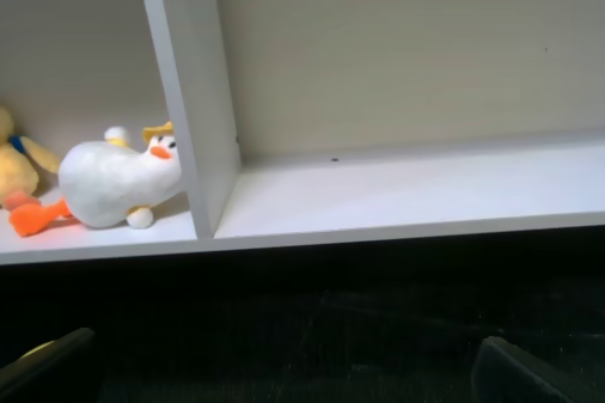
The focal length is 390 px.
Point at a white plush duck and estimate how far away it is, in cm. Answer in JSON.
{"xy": [118, 181], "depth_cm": 32.4}
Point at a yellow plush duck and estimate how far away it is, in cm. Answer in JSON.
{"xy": [1, 175], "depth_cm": 39.7}
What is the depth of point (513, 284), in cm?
35.9
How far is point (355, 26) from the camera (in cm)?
41.6
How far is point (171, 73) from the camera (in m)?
0.261
